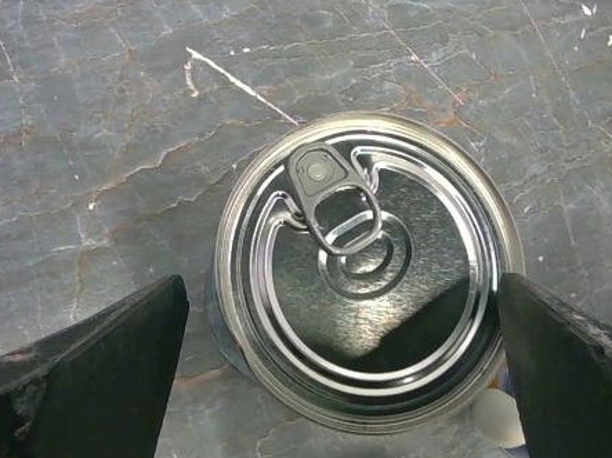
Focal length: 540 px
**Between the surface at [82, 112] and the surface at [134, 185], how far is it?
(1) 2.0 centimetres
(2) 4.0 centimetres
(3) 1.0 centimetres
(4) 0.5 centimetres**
2

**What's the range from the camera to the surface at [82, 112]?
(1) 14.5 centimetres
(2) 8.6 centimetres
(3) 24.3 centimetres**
3

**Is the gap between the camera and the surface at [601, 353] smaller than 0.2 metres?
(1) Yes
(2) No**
1

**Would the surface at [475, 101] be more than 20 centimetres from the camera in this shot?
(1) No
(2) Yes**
2

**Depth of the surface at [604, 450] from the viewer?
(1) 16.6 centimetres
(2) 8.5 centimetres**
2

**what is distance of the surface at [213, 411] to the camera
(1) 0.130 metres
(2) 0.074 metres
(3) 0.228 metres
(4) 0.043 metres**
3

